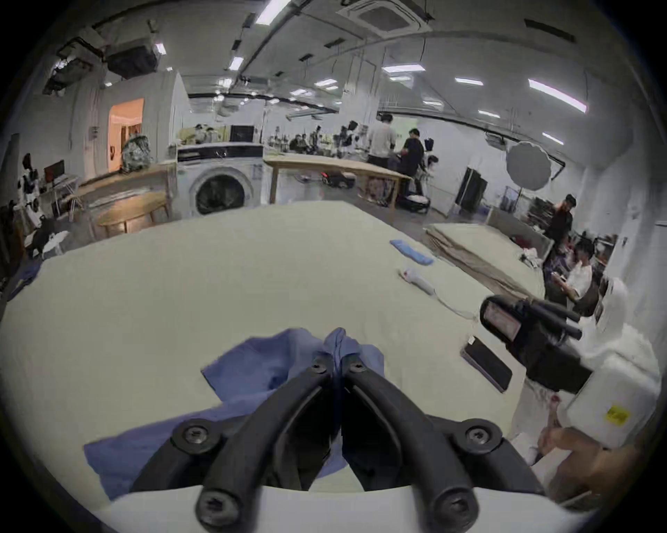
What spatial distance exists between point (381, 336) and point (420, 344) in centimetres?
9.4

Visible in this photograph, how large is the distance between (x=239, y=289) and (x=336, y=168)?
56.01 inches

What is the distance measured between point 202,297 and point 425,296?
0.573m

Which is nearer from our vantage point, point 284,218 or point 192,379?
point 192,379

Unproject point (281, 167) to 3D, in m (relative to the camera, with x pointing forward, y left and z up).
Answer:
(1.295, 0.383, 0.724)

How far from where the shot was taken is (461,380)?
0.312m

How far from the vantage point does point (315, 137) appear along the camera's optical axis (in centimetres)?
562.1

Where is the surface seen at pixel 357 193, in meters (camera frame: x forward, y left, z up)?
(3.889, -0.492, 1.521)

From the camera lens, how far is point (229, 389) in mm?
236

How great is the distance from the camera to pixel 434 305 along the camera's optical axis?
0.497 m

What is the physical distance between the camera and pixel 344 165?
5.362 ft

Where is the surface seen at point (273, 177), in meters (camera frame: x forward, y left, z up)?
(1.337, 0.446, 0.668)

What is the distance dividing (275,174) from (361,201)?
8.018 ft

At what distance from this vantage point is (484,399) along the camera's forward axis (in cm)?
26.9

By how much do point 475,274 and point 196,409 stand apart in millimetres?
1679

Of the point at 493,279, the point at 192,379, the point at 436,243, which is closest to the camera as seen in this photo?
the point at 192,379

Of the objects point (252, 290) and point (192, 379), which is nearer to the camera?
point (192, 379)

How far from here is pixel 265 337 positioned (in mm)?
324

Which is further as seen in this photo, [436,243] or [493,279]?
[436,243]

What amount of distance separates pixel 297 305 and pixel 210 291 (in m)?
0.206

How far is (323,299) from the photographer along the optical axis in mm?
449

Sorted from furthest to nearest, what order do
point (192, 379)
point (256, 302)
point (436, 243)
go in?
point (436, 243) > point (256, 302) > point (192, 379)

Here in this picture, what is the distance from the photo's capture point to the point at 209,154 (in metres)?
0.919
